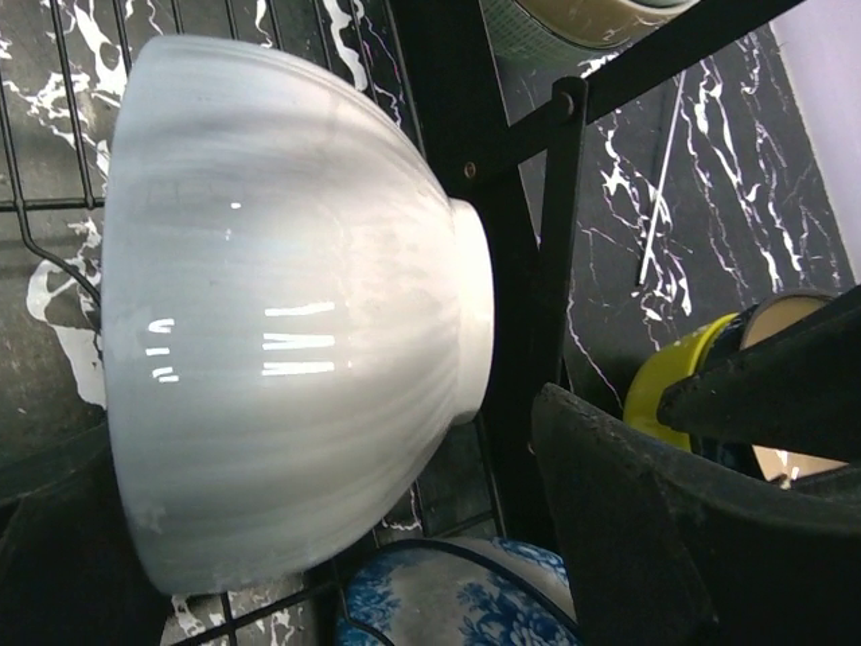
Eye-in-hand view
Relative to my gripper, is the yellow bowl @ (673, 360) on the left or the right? The answer is right.
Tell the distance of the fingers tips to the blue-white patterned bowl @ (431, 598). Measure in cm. 8.6 centimeters from the fingertips.
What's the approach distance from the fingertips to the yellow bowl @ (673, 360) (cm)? Roughly 7.5 centimeters.
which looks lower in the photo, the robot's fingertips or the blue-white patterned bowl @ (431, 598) In the photo, the blue-white patterned bowl @ (431, 598) appears lower than the robot's fingertips.
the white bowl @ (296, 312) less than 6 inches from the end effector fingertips yes
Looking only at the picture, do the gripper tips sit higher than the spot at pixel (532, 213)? No.
